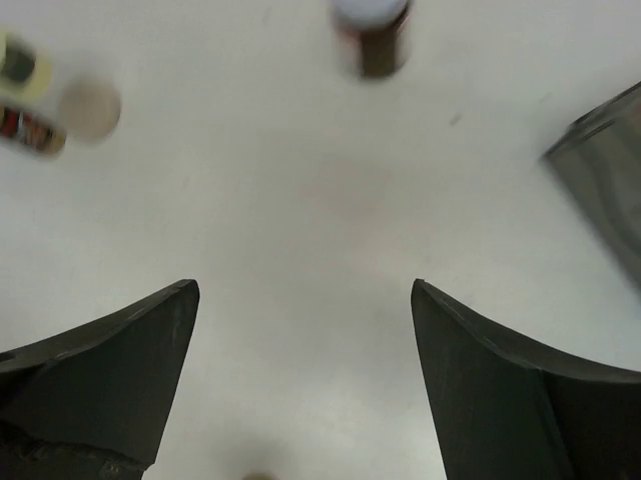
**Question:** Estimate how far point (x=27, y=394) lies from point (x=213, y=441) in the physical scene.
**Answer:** 12.4 inches

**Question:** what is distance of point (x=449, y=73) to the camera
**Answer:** 13.1 inches

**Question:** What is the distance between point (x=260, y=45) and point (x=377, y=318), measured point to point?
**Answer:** 10.7 inches

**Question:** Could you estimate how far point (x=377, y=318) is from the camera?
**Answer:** 12.8 inches

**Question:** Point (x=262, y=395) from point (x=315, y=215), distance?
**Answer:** 6.4 inches

